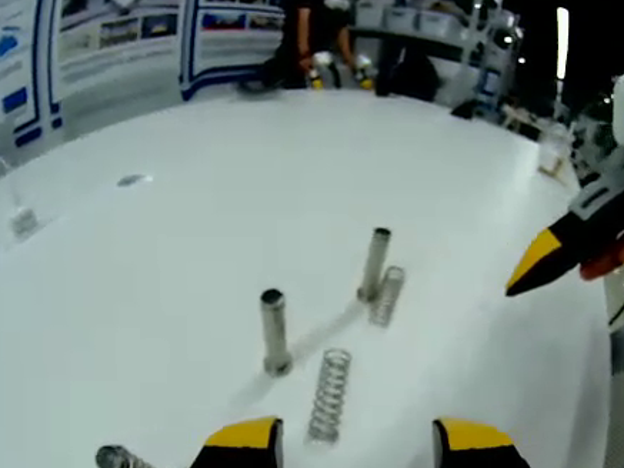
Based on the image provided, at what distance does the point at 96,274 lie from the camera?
0.724ft

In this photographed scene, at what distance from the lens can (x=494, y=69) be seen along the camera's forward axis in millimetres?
2417

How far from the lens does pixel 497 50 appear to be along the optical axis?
7.811 feet

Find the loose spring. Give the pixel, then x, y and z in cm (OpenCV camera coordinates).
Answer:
(330, 395), at (0.8, 8.9, 15.0)

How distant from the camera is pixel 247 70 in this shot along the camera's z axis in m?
2.198

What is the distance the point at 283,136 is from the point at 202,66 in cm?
188.0

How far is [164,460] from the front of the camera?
11.0cm

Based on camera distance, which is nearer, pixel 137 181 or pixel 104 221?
pixel 104 221

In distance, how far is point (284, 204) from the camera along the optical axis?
0.330 meters

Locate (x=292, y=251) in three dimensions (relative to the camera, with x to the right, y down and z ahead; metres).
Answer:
(-0.017, 0.015, 0.261)

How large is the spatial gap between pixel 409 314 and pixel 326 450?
116 mm

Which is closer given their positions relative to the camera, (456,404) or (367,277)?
(456,404)

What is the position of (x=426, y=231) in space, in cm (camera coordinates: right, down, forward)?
(12.0, -0.4, 30.6)

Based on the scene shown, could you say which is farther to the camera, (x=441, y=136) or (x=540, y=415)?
(x=441, y=136)

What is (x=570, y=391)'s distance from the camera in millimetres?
139

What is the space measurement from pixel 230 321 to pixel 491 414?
180 mm

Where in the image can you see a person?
(321, 7)

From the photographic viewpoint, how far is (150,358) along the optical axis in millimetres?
161

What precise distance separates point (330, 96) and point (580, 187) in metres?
0.973
